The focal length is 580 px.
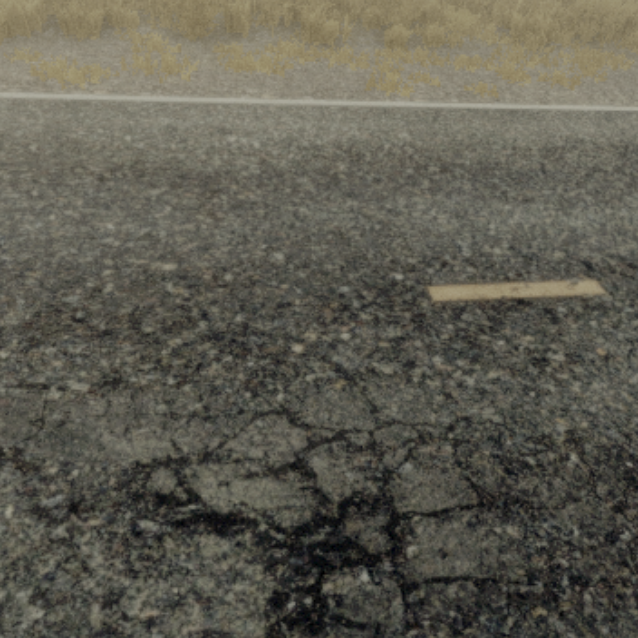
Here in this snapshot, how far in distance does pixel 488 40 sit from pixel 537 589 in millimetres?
9194

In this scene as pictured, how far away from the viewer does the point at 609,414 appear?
3.99 metres

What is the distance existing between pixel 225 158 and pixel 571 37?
7589 mm

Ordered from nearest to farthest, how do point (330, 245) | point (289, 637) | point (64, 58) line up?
point (289, 637)
point (330, 245)
point (64, 58)

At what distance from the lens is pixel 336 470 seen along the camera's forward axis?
3342 millimetres

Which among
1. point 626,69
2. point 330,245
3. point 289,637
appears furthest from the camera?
point 626,69

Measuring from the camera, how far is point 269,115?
682 cm

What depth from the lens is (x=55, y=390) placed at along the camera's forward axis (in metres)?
3.46

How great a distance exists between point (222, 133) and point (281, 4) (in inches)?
182

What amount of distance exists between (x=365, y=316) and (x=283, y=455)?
1.41m

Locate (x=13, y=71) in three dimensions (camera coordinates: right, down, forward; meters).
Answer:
(-3.70, -2.93, 7.24)

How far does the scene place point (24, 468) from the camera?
3.04 meters

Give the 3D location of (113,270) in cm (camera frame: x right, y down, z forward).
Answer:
(-156, -34, 436)

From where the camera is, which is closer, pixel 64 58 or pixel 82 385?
pixel 82 385

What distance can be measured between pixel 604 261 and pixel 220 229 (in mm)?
3335

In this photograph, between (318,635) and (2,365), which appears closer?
(318,635)

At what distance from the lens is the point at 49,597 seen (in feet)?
8.47

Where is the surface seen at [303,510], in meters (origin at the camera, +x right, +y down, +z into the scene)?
(-0.09, 1.08, 3.13)

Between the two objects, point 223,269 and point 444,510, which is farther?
point 223,269

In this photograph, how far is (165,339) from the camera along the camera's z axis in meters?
3.91

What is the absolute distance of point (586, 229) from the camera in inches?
225

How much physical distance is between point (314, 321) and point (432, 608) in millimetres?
2108

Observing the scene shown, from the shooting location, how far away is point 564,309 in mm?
4756
